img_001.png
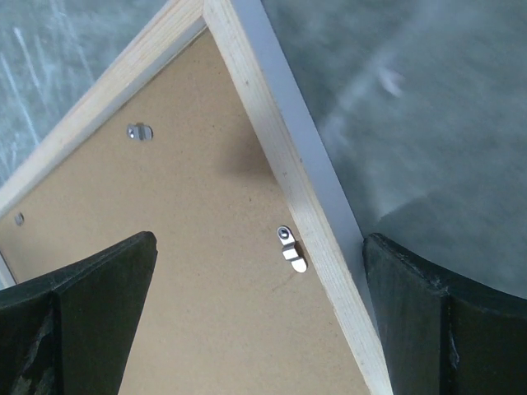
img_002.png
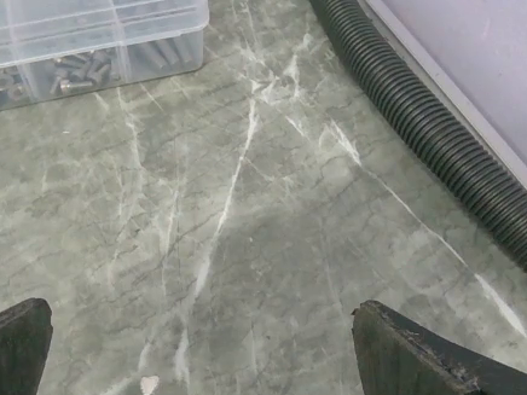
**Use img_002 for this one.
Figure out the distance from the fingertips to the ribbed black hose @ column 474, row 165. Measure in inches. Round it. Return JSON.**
{"estimate_in": 7}

